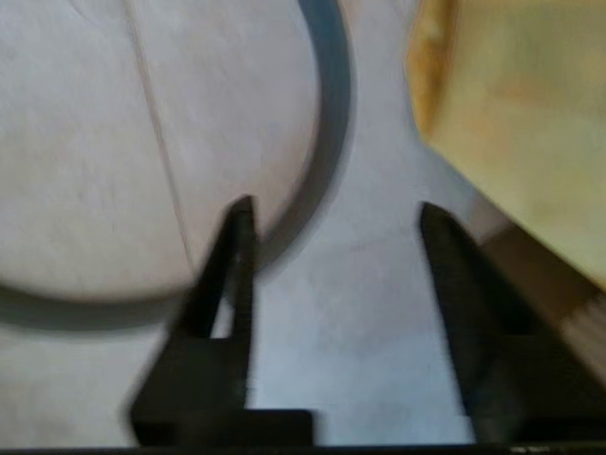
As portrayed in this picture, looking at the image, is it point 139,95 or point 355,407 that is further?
point 355,407

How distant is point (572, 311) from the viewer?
0.893 feet

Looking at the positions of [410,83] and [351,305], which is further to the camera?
[351,305]

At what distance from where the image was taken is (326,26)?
0.225 m

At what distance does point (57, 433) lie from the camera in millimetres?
290

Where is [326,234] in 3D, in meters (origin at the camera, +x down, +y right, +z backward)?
(0.005, 0.017, -0.301)

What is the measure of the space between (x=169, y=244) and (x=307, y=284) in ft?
0.366

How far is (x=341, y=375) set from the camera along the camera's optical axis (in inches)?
15.33

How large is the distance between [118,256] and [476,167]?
22.1 centimetres

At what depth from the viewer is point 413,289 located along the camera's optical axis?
1.218 ft

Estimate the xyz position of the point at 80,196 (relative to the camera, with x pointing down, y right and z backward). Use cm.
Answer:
(-1.6, -12.0, -22.1)

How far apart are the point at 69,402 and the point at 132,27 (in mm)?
245

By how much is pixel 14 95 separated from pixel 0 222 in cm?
6.7

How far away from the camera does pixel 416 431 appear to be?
50.4 centimetres

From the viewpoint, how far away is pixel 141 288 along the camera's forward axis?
0.261 m

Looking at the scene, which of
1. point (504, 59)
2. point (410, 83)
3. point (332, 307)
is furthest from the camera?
point (332, 307)

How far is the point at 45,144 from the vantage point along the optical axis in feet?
0.666
